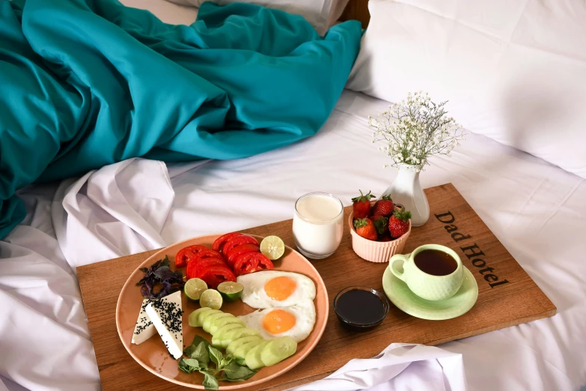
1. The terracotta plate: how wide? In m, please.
about 0.287 metres
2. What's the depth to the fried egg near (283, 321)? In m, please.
about 1.155 metres
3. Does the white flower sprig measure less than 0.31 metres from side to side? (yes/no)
yes
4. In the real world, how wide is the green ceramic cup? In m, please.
about 0.104 metres
